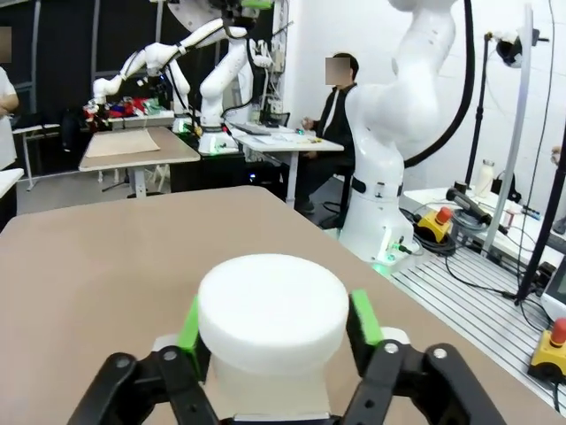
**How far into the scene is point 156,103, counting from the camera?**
12.0 ft

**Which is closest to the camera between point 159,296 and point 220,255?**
point 159,296

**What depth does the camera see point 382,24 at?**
9.1 ft

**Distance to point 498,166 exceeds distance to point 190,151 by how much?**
1.2 ft

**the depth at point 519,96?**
2.1 ft

